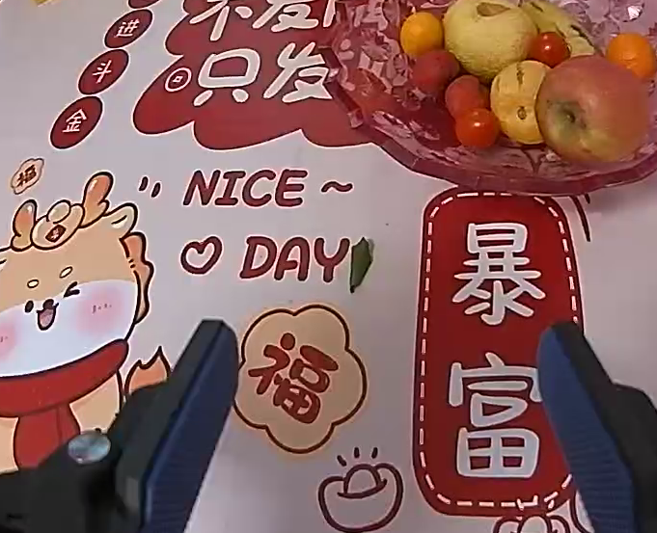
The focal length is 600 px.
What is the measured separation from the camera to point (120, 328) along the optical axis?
0.378 m

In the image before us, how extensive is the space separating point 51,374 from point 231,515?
0.529 feet

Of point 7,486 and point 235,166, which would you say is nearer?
point 7,486

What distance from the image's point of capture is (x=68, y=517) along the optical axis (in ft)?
0.240

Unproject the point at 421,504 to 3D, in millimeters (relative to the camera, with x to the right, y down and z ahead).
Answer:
(45, 125, 287)

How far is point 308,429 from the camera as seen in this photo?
0.320 meters

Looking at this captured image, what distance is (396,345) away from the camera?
13.14 inches

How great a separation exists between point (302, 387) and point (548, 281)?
15.6cm

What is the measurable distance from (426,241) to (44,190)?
322mm

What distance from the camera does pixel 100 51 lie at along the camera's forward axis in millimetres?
549

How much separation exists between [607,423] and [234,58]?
47.3 centimetres

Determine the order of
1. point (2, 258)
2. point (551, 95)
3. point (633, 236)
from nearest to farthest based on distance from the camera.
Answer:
1. point (551, 95)
2. point (633, 236)
3. point (2, 258)

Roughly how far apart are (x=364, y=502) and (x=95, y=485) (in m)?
0.237

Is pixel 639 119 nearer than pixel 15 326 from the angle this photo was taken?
Yes

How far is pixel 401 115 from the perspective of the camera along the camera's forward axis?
0.378m

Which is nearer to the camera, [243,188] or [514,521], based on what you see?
[514,521]

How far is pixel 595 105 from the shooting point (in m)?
0.286

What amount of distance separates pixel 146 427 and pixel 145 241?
1.095 ft

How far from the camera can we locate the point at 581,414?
95mm

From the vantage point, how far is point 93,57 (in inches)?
21.45

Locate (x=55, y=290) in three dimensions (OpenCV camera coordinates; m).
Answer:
(-0.202, 0.023, 0.405)

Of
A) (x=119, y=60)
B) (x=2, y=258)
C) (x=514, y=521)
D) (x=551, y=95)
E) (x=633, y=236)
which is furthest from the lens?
(x=119, y=60)

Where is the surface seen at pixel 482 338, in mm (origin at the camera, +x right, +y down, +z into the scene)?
(86, 42, 324)
